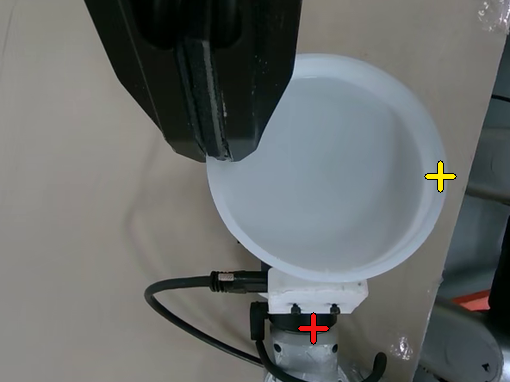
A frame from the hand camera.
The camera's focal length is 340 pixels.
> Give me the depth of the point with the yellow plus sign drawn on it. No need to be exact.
about 9 centimetres
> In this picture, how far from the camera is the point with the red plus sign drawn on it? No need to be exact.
about 21 centimetres
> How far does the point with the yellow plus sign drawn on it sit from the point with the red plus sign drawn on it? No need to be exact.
about 15 centimetres
